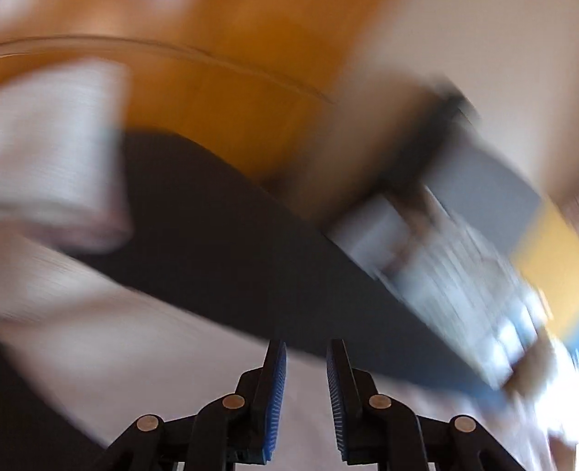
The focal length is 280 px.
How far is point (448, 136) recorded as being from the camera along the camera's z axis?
2.513 ft

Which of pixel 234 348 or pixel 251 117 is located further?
pixel 251 117

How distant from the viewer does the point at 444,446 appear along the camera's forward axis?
0.052 m

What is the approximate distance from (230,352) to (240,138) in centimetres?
76.5

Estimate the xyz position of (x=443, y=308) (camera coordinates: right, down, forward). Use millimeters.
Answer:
(389, 177, 617)

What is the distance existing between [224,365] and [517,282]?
0.774 meters

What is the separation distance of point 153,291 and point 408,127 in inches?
35.33

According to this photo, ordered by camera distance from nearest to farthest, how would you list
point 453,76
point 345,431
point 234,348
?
point 345,431, point 234,348, point 453,76

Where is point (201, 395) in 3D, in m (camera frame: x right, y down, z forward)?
(-0.062, 0.105, 0.161)

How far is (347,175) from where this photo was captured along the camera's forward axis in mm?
1142

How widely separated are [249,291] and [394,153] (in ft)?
2.489

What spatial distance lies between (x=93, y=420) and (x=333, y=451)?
0.167 meters

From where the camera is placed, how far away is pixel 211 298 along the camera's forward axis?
238 mm

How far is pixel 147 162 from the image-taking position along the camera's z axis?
38.0 cm

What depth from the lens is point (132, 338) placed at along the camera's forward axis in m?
0.172

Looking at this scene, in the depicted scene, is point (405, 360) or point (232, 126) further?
point (232, 126)

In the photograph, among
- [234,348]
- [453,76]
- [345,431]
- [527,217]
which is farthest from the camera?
[453,76]

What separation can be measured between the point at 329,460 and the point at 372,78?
1209 millimetres

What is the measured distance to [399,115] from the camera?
981mm

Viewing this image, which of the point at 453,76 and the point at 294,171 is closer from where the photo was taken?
the point at 453,76

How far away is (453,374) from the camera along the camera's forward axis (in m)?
0.289

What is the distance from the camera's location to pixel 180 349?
0.603ft

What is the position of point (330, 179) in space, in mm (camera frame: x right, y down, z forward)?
(172, -244, 1188)
